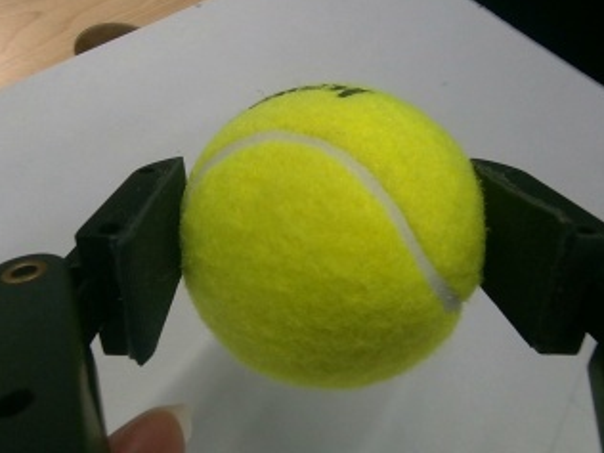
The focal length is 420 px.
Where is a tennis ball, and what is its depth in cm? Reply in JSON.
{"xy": [333, 218], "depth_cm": 7.8}
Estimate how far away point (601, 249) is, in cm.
7.5
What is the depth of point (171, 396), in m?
0.15
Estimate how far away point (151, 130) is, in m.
0.21
